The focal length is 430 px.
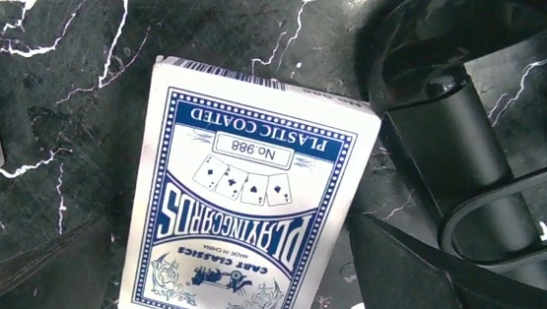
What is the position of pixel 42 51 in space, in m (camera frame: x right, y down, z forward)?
(-0.074, -0.033, 0.131)

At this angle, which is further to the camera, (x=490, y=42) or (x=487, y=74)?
(x=487, y=74)

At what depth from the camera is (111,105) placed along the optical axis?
13.8cm

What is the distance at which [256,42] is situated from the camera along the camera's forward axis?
131 mm

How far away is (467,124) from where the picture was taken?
0.384 ft

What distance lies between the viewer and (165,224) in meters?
0.134

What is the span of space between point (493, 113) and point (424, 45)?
48 millimetres

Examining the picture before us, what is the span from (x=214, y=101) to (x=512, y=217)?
9.1 centimetres

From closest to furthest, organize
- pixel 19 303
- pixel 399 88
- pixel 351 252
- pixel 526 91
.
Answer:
1. pixel 19 303
2. pixel 399 88
3. pixel 526 91
4. pixel 351 252

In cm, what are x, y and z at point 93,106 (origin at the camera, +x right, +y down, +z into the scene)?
(-6.0, -1.6, 13.8)

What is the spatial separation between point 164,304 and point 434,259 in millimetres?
92

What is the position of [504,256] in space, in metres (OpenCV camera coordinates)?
(0.068, 0.031, 0.132)

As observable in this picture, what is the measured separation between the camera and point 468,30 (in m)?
0.100

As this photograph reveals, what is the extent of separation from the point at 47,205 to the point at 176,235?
5.6cm

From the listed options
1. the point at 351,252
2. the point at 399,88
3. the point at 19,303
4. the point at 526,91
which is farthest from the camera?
the point at 351,252

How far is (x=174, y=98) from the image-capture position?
0.388 ft

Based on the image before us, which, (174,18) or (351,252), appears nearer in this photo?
(174,18)

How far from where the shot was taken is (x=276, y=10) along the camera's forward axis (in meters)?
0.128

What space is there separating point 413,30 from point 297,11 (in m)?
0.036

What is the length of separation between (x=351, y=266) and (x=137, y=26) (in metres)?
0.113

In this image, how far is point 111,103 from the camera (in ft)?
0.452

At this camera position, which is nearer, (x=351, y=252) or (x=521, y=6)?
(x=521, y=6)

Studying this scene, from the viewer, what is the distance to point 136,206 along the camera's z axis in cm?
13.1
